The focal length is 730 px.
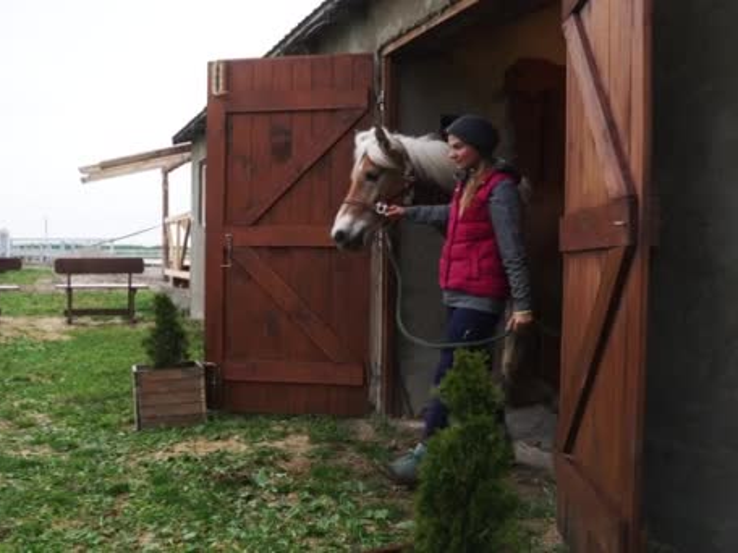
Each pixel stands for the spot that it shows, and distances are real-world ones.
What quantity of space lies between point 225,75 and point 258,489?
320 centimetres

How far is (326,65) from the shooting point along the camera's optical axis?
5.40m

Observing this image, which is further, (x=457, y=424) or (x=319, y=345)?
(x=319, y=345)

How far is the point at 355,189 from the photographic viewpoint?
176 inches

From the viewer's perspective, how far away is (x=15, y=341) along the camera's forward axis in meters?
9.19

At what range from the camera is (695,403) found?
2645 millimetres

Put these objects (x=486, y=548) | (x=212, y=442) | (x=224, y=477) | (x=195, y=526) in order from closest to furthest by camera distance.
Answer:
(x=486, y=548)
(x=195, y=526)
(x=224, y=477)
(x=212, y=442)

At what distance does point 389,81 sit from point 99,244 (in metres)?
23.4

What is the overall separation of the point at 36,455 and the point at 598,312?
3.64m

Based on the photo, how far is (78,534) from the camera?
10.8ft

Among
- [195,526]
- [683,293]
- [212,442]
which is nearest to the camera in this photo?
[683,293]

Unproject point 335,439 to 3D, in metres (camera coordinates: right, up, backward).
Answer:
(-0.22, -1.08, -4.85)

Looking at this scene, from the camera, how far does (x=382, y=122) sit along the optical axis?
5247mm

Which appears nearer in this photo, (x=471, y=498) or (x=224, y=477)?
(x=471, y=498)

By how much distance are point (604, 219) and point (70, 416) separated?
4527mm

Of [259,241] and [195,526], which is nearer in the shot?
[195,526]

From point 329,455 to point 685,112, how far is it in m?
2.87

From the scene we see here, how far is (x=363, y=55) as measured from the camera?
5347mm

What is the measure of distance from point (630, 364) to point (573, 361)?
616mm

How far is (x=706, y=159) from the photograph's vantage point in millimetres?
2565

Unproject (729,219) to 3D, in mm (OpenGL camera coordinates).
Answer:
(1217, 194, -2480)

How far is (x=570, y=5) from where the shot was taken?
9.85ft

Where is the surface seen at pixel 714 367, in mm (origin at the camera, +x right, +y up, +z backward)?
(1207, -319, -2562)
